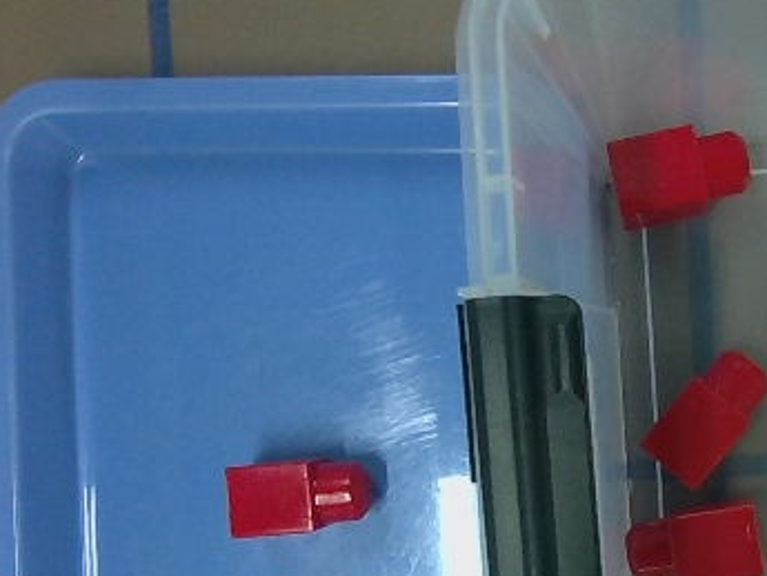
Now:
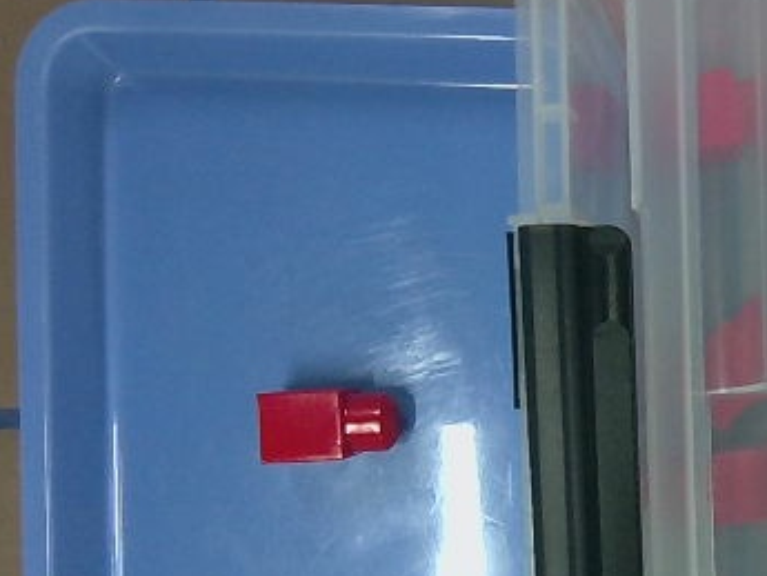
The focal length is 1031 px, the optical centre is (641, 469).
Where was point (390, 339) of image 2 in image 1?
[361, 406]
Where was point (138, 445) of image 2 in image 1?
[110, 523]
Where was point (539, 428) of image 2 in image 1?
[494, 501]
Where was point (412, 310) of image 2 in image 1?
[383, 376]
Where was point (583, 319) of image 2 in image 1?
[535, 389]
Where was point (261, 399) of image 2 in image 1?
[229, 473]
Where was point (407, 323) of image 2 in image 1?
[379, 390]
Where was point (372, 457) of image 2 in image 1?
[344, 526]
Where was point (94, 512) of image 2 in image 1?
out of view
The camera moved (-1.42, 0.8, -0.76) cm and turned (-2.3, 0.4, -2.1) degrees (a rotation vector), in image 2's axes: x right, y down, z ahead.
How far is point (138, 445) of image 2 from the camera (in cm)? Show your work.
Match in image 1: (110, 523)
Lens distortion: small
Without the rotation = (110, 523) rotated by (2.3, -0.4, 2.1) degrees = (100, 462)
Disparity in x = 100 - 138 = -38 px
Pixels from centre = 100 - 641 = -541 px
Depth = (focal length · move right - pixels from centre · move ahead) / disparity = (1031 · (-1.42) - (-541) · (-0.76)) / (-38) = (-1464.02 - 411.16) / (-38) = -1875.18 / (-38) = 49.3 cm
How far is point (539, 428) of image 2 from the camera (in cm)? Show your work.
Match in image 1: (494, 501)
Lens distortion: small
Without the rotation = (494, 501) rotated by (2.3, -0.4, 2.1) degrees = (486, 454)
Disparity in x = 486 - 539 = -53 px
Pixels from centre = 486 - 641 = -155 px
Depth = (focal length · move right - pixels from centre · move ahead) / disparity = (1031 · (-1.42) - (-155) · (-0.76)) / (-53) = (-1464.02 - 117.8) / (-53) = -1581.82 / (-53) = 29.8 cm
